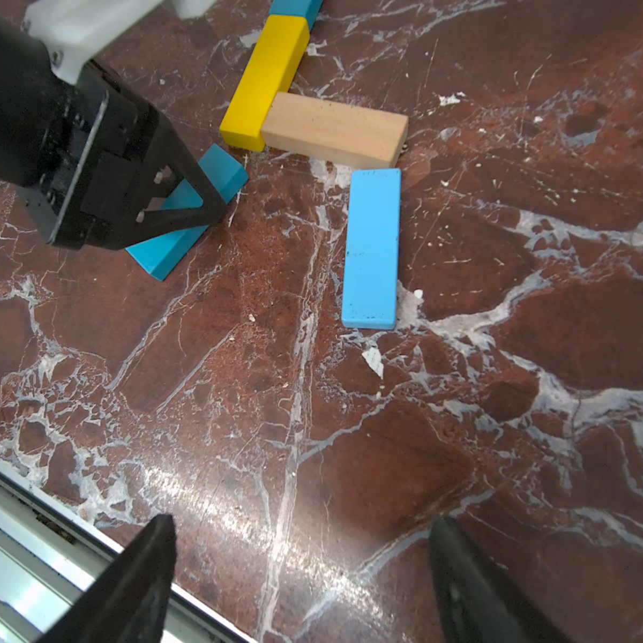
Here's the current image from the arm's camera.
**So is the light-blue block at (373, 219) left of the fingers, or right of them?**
Right

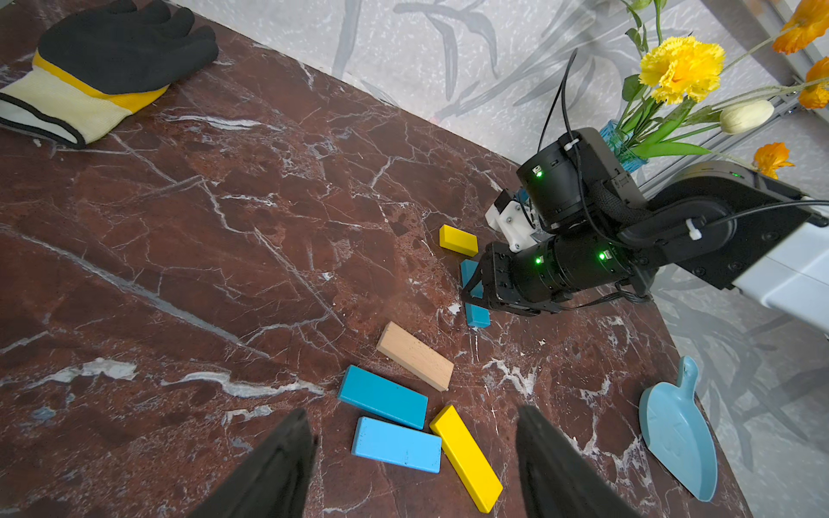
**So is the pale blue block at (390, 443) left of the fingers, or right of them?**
Left

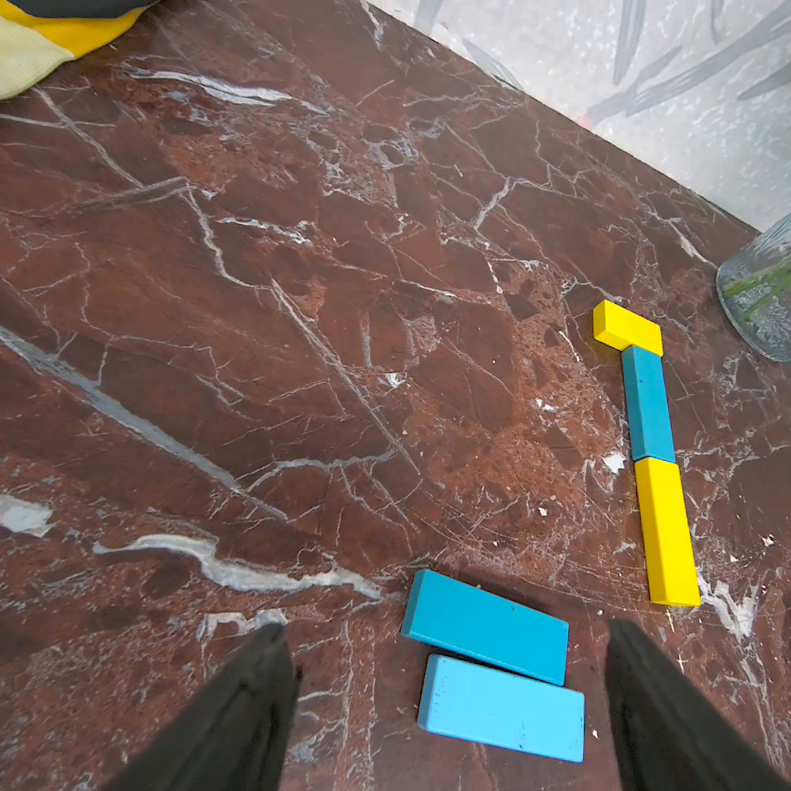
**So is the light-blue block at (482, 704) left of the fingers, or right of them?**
Right

